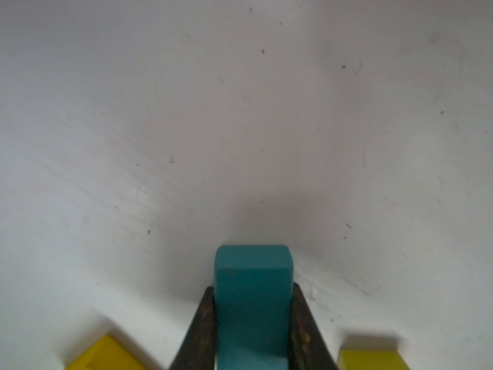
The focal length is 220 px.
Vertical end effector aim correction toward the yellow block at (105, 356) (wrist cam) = down
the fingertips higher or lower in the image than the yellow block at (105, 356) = higher
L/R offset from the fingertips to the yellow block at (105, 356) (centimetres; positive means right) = -5.9
